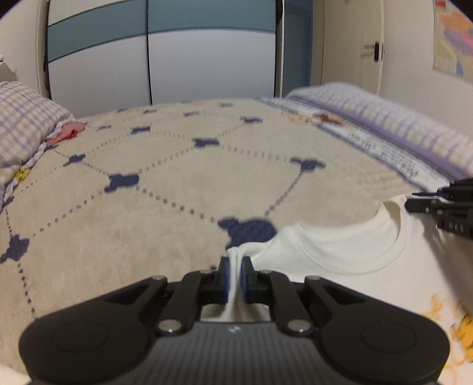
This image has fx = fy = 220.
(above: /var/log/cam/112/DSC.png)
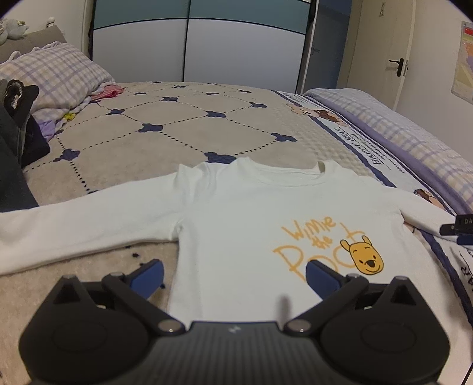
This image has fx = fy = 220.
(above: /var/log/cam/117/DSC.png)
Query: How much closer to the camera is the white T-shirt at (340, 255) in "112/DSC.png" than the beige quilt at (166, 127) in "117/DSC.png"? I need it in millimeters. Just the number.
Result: 290
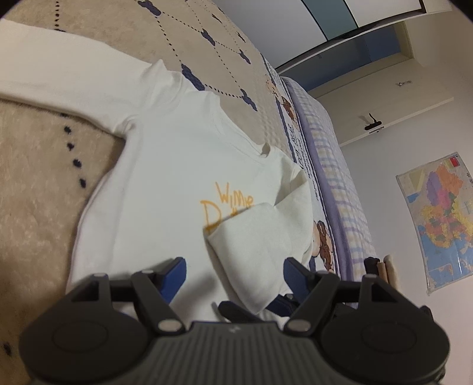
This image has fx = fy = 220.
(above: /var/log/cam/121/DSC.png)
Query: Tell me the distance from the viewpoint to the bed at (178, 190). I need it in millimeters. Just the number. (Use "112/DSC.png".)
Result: 292
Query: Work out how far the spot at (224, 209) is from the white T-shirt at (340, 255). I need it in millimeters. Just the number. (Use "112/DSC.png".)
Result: 137
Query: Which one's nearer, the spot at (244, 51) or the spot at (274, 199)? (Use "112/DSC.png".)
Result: spot at (274, 199)
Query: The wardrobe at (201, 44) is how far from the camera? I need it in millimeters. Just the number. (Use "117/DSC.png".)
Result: 1232
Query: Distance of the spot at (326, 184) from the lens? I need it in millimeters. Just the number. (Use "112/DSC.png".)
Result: 308
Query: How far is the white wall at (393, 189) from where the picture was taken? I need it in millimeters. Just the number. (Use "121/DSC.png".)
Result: 1498
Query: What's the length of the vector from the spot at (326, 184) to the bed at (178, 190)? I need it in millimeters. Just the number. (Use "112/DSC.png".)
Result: 215
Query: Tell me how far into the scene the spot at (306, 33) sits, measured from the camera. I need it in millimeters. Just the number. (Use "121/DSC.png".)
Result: 1166
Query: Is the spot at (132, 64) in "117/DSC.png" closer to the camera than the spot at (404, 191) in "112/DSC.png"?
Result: Nope.
